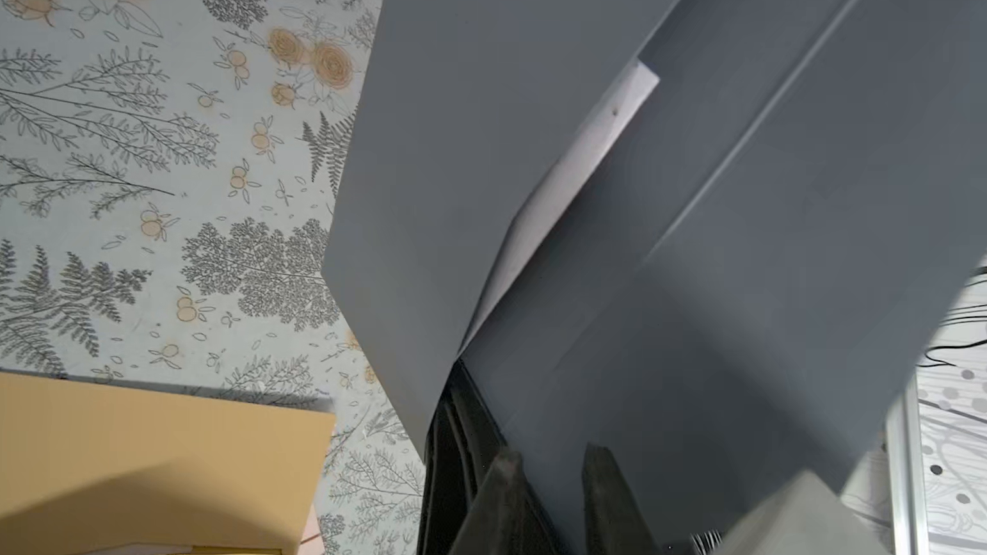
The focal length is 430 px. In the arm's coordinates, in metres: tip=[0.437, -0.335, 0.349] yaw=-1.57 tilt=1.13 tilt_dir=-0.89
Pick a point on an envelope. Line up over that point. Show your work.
Envelope: at (85, 478)
Going straight down, the gripper lands at: (547, 467)
Offset right in the picture ≈ 0.004 m
Offset up in the picture ≈ -0.069 m
Picture right, in the arm's axes = (cos(yaw), sin(yaw)) = (cos(-1.57), sin(-1.57)) = (0.001, -1.000)
Picture up, in the arm's axes = (-sin(yaw), cos(yaw)) = (1.000, 0.001)
Move = offset right × picture right + offset up × picture up = 0.004 × (0.001, -1.000) + (-0.069) × (1.000, 0.001) = (-0.069, -0.004) m
New position = tip + move = (0.437, -0.335) + (-0.069, -0.004) = (0.368, -0.339) m
Distance to move = √((-0.069)² + (-0.004)²) = 0.069 m
Already lined up (within 0.02 m)? 0.069 ≥ 0.02, so no
